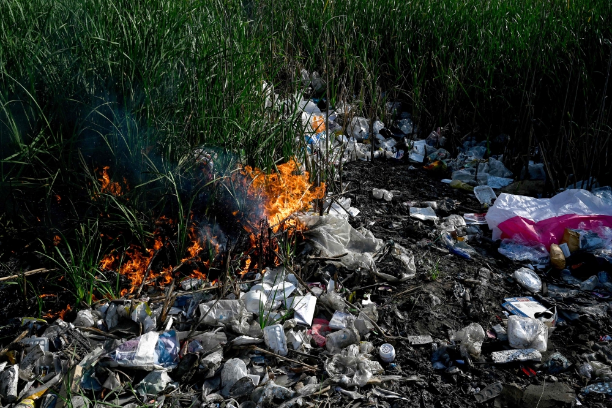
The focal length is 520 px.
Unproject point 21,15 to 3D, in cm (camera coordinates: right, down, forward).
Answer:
(-168, -111, 310)

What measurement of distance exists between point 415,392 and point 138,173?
1.73 meters

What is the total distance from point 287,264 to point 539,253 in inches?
62.6

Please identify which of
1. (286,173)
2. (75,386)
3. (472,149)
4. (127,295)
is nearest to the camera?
(75,386)

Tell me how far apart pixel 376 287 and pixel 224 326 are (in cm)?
87

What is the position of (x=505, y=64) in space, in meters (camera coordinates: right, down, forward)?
(1.71, -1.19, 4.49)

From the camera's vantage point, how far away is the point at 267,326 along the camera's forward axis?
7.70ft

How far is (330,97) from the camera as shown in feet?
15.8

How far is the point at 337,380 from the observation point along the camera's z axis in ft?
7.11

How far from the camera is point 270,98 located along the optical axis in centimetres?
361

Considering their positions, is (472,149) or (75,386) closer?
(75,386)

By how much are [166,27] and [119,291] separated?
5.00 ft

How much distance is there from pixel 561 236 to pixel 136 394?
2622 millimetres

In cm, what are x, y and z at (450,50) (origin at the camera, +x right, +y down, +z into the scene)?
(139, -148, 504)

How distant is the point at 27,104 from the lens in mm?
2680

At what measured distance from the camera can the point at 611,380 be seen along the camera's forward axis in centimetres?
223

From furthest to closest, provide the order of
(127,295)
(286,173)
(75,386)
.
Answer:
(286,173)
(127,295)
(75,386)

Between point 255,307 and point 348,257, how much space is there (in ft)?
2.14

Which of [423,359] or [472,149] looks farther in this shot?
[472,149]

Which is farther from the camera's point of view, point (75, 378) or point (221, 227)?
point (221, 227)

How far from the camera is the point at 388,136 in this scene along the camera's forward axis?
16.5 ft

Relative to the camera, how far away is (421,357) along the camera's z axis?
7.85ft

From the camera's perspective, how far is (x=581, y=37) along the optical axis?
423 centimetres
